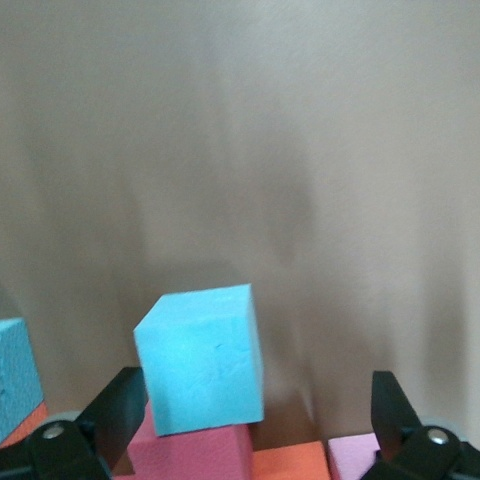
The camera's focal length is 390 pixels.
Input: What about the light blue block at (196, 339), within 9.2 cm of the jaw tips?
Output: Yes.
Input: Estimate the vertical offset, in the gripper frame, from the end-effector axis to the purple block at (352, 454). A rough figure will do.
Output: Down: 9 cm.
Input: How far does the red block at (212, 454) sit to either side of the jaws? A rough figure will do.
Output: Left: 3 cm.
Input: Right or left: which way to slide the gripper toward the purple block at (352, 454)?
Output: Right.
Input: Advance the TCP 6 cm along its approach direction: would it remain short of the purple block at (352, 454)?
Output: Yes.
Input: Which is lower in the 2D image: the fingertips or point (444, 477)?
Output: Point (444, 477).
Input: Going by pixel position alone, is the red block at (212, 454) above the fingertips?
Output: No.
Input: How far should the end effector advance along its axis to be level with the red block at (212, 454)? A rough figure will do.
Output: 4 cm.
